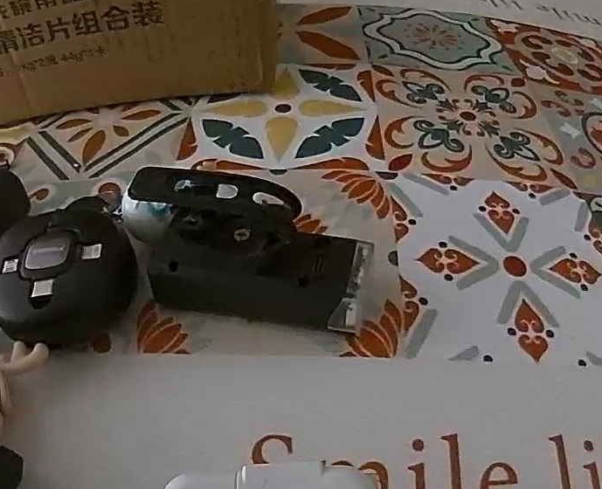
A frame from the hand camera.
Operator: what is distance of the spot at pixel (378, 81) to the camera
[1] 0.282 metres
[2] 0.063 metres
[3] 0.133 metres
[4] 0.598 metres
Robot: [1]
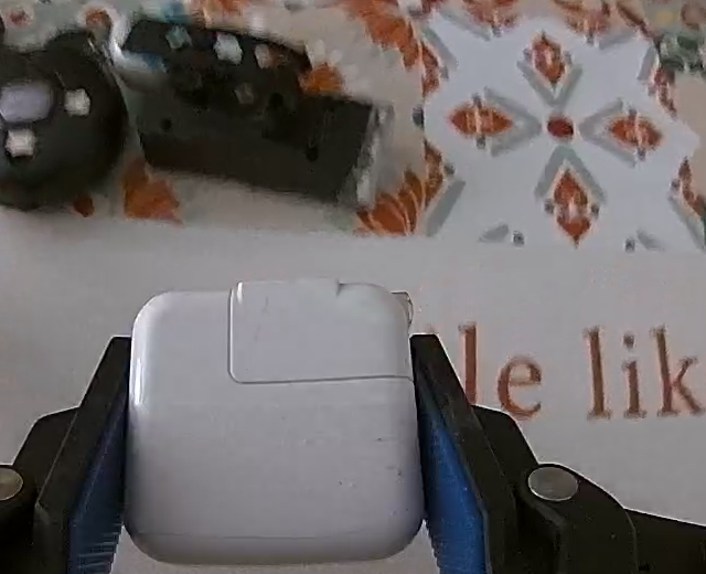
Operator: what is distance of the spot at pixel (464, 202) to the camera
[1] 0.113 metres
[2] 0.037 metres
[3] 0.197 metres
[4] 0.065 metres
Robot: [3]
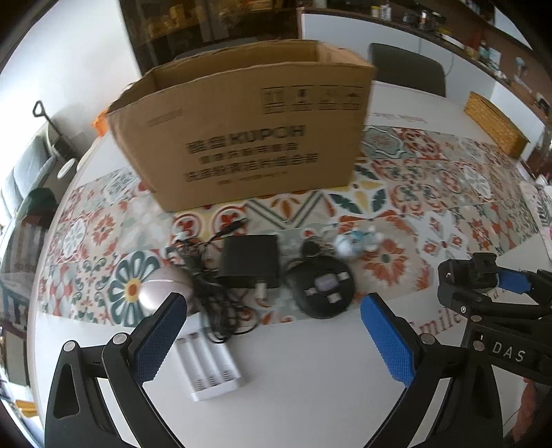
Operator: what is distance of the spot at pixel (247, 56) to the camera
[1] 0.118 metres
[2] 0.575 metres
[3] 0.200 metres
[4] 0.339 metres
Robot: [3]
